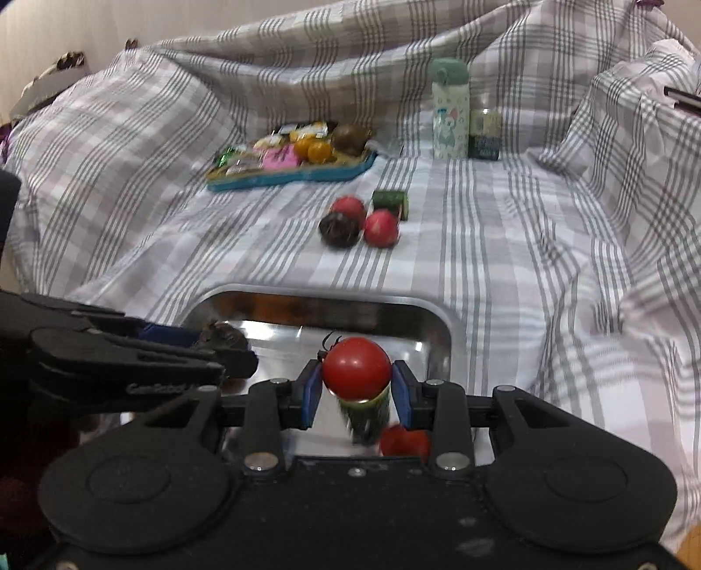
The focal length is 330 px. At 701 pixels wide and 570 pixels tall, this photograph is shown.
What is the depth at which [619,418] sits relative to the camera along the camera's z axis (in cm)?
10.7

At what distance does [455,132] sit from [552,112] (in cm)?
18.3

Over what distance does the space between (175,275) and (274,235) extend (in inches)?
5.17

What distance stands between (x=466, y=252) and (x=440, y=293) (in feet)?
0.223

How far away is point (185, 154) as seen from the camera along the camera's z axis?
1.746 ft

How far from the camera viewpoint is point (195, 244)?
36.8cm

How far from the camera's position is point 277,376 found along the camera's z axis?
0.259m

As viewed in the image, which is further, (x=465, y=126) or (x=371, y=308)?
(x=465, y=126)

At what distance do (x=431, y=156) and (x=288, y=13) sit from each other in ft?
1.371

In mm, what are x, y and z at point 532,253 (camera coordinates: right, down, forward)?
(182, -38, 308)

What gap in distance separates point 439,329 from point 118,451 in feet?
0.750

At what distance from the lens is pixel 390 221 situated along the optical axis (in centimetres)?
32.7

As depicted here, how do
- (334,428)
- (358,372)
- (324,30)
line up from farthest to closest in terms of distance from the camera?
1. (324,30)
2. (334,428)
3. (358,372)

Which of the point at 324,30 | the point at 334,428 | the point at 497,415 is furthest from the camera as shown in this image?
the point at 324,30

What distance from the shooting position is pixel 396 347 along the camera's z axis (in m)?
0.264

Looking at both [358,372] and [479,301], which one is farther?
[479,301]

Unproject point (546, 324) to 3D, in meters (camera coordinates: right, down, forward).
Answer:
(0.158, 0.030, 0.243)

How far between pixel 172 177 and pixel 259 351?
1.416 ft

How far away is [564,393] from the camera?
14.1 cm

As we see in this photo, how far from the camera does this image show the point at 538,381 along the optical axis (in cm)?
18.9

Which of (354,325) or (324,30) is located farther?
(324,30)

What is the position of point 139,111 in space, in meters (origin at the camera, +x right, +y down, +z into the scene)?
(-0.425, -0.344, 0.456)

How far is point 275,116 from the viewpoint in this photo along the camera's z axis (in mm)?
626
